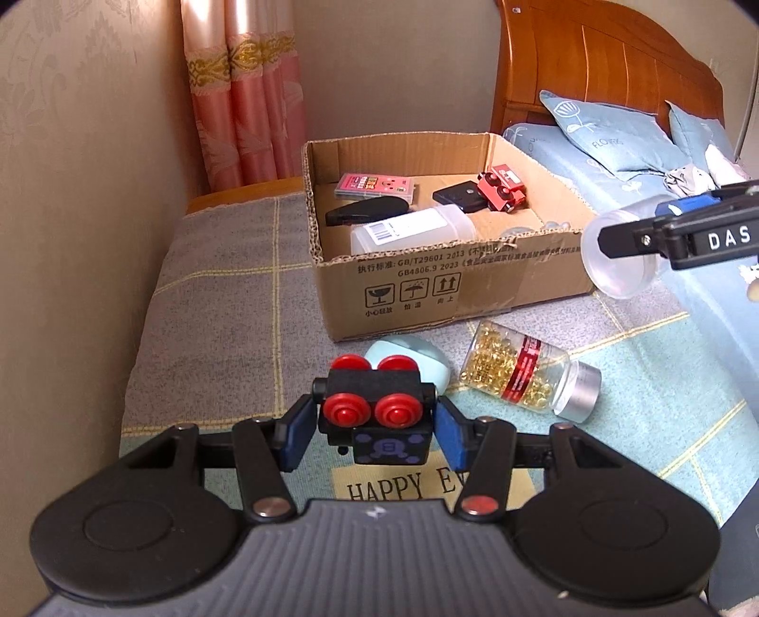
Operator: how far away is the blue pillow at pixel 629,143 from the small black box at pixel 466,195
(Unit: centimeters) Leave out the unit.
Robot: 99.1
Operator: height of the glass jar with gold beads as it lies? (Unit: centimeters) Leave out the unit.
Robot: 4.4
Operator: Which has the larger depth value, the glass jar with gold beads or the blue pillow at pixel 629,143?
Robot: blue pillow
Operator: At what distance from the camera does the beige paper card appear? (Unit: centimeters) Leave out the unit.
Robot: 19.6
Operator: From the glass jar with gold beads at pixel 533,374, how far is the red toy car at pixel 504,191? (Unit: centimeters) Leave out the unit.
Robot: 22.4
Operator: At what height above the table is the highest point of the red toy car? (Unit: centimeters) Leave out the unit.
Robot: 5.4
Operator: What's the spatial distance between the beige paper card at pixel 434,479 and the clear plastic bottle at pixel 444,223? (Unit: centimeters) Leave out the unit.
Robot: 16.9
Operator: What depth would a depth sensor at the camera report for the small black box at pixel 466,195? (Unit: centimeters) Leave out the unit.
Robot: 37.7
